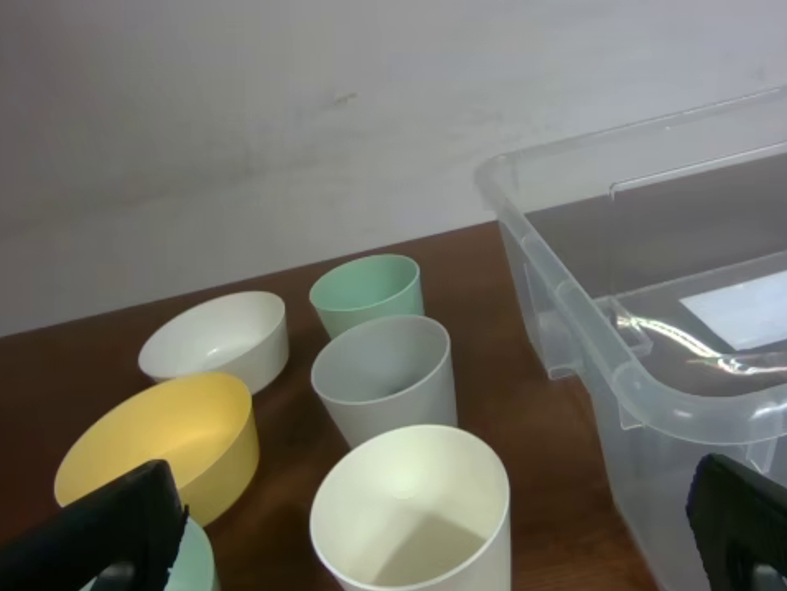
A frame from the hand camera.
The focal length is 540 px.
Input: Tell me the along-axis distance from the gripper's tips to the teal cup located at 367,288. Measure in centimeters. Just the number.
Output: 29.0
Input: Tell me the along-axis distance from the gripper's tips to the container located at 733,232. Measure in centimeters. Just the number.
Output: 32.6
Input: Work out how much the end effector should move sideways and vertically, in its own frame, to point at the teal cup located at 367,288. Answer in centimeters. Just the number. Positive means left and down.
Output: (5.5, 9.8)
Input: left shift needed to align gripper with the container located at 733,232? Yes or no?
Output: no
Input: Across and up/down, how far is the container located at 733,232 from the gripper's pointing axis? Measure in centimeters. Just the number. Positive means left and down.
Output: (-22.9, 6.6)
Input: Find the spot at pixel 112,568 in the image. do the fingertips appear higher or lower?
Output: higher
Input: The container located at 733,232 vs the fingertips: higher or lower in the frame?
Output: higher
